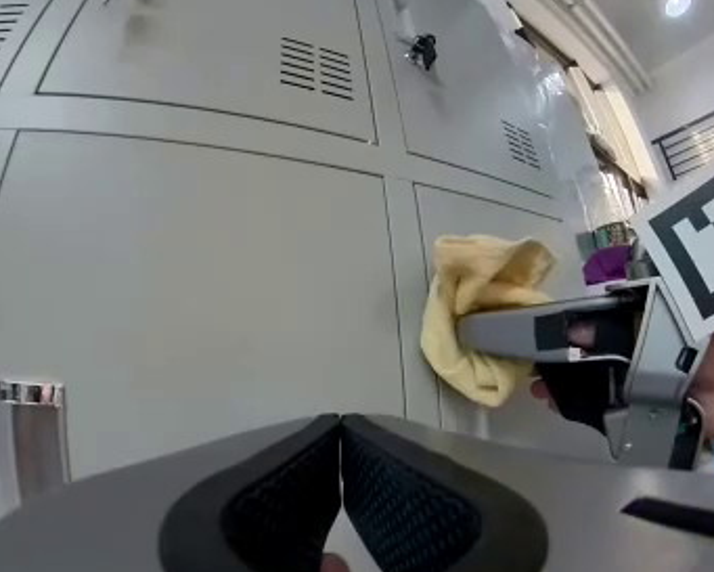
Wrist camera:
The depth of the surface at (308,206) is 20.2 centimeters.
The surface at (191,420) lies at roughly 14.6 centimeters from the camera.
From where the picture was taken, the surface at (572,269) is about 36.9 centimeters away.
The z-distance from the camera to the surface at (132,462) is 12.7 centimeters.
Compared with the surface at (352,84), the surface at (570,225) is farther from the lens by 14.6 centimeters.
